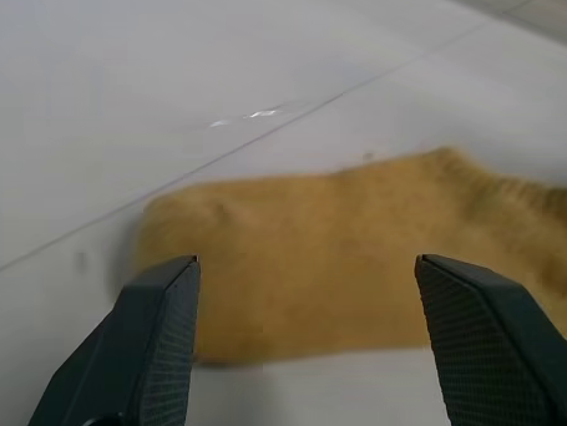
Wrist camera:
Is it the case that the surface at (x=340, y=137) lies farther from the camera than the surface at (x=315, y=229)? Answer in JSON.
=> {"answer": true}
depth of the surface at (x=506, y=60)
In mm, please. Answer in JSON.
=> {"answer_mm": 323}
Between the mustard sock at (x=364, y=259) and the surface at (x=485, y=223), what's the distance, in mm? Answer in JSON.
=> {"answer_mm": 55}
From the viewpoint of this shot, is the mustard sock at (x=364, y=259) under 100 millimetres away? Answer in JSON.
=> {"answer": false}
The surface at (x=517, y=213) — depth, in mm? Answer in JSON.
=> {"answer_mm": 195}
